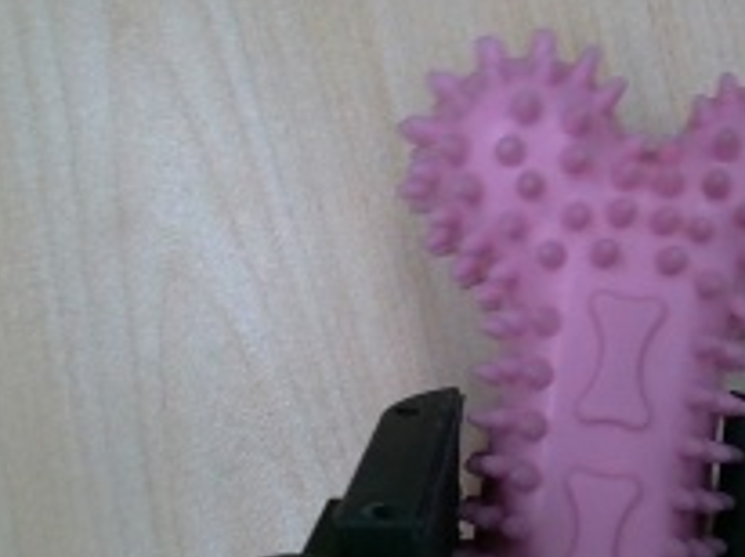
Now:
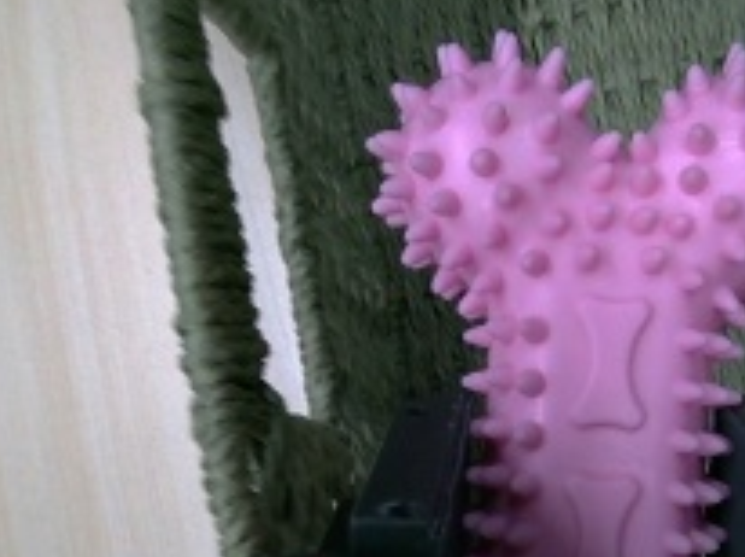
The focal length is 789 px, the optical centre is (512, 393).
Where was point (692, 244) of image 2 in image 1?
moved
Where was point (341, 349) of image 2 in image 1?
moved
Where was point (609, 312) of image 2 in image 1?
moved
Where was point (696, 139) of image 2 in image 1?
moved
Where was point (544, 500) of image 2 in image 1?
moved
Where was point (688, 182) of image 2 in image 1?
moved
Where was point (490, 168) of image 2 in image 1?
moved
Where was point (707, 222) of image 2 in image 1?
moved
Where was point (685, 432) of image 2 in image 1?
moved
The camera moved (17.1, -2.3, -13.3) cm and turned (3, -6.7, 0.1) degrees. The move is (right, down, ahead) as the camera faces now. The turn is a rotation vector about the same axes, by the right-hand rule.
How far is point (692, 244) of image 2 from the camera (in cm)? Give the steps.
Same point in image 1: it moved, so can't triangulate
Depth by eye ≈ 7.6 cm
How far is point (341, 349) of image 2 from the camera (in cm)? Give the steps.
Same point in image 1: it moved, so can't triangulate
Depth by eye ≈ 17.4 cm
